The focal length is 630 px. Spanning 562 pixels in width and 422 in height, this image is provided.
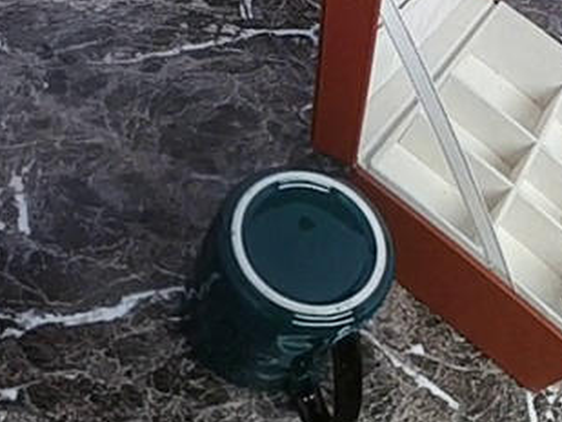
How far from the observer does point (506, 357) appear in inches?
13.62

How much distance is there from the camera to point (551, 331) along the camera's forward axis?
31.1 cm

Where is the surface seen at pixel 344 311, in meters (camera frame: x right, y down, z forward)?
(0.026, 0.041, 0.253)

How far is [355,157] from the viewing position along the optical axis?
1.068 feet

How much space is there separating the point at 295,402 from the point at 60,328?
125 millimetres

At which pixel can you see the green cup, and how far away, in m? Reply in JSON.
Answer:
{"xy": [295, 268], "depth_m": 0.258}

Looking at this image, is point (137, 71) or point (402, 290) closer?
point (402, 290)

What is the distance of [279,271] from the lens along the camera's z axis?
255 mm

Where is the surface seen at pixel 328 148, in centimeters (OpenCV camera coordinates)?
(2.5, -3.3, 32.9)

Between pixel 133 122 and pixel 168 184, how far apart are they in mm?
49

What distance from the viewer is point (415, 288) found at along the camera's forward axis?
0.360m

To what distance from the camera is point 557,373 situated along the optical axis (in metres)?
0.327

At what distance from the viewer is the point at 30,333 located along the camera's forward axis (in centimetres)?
29.5

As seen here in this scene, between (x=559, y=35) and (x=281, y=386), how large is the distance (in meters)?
0.454

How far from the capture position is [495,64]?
48.3 cm

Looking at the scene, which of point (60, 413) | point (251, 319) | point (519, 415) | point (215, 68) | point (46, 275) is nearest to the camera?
point (251, 319)

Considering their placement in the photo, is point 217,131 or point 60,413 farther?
point 217,131

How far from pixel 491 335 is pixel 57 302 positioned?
24.1 cm
